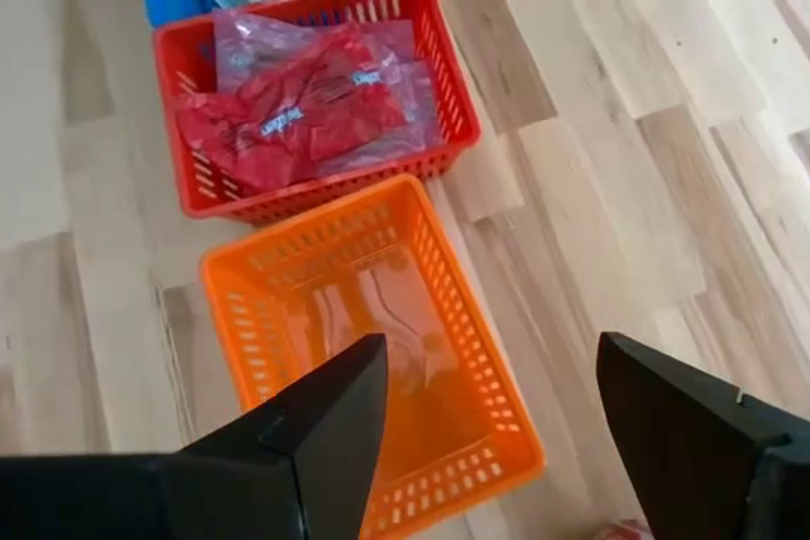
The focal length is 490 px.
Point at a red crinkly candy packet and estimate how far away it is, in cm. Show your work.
Location: (315, 105)
Opposite edges: (206, 154), (380, 74)
Apparent size = √((380 - 206)² + (154 - 74)²) = 192 px
Physical size ≈ 10.1 cm
Depth = focal length × physical size / apparent size = 490 × 10.1 / 192 = 25.8 cm
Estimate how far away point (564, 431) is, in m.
0.267
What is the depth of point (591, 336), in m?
0.280
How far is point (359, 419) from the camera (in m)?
0.081
